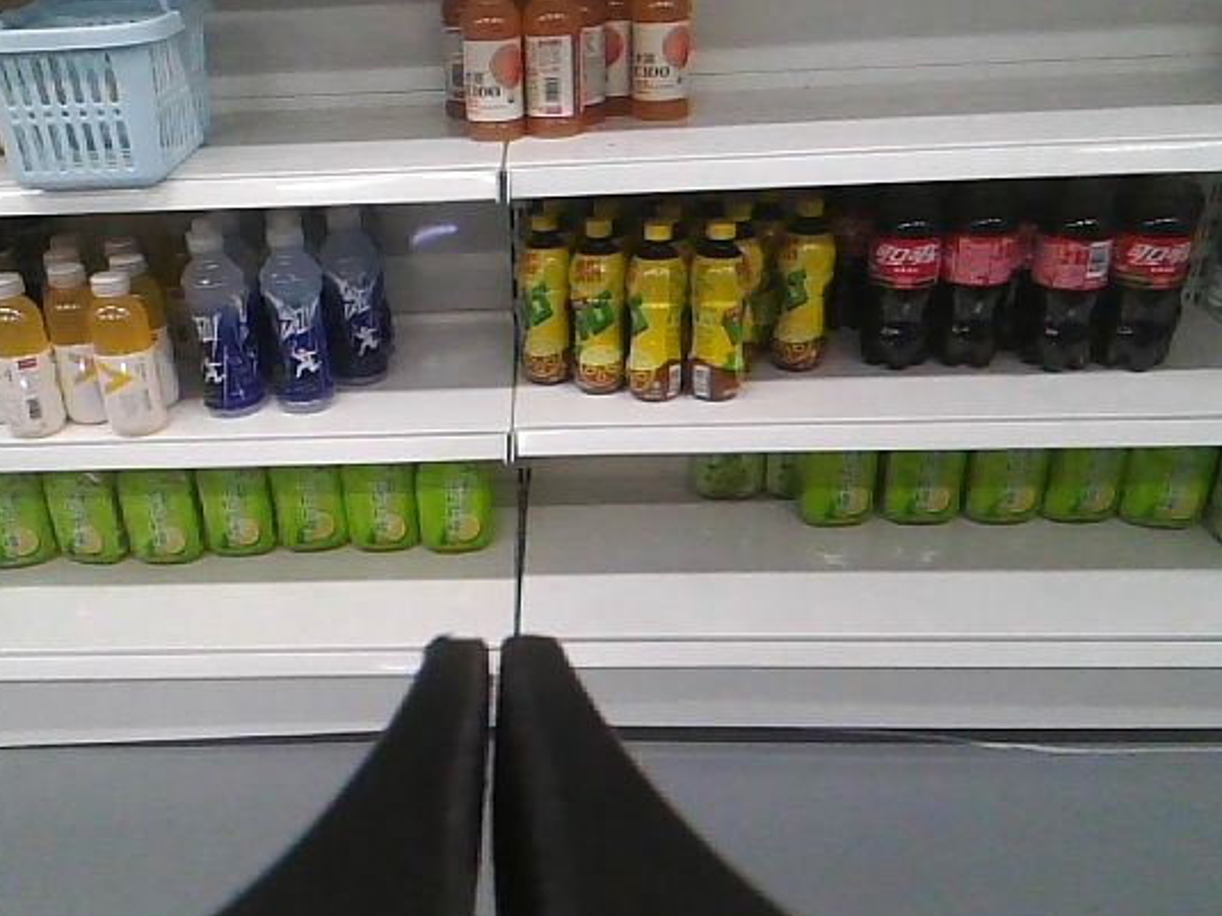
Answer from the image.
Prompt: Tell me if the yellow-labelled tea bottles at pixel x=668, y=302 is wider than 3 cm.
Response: yes

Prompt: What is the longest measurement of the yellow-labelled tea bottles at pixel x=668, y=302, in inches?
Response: 8.1 in or so.

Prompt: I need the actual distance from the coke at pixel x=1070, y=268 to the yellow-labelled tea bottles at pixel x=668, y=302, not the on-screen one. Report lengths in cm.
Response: About 45.3 cm apart.

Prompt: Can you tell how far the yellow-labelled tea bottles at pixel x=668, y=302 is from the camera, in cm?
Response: It's about 126.0 cm away.

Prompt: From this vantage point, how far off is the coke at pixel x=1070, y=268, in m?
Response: It's roughly 1.274 m from the lens.

